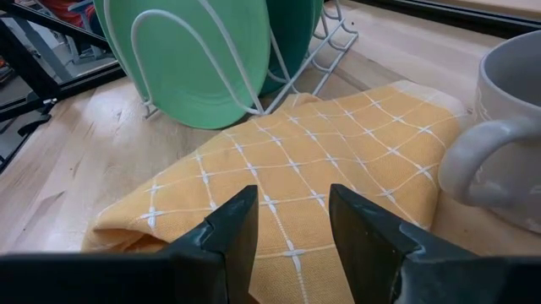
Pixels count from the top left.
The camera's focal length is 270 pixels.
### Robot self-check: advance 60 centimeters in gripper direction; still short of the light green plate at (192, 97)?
No.

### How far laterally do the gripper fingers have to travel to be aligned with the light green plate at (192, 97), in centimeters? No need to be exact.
About 11 centimeters left, I think.

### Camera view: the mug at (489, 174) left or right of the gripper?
It's right for the mug at (489, 174).

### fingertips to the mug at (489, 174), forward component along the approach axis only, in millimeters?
Close to 56 millimeters.

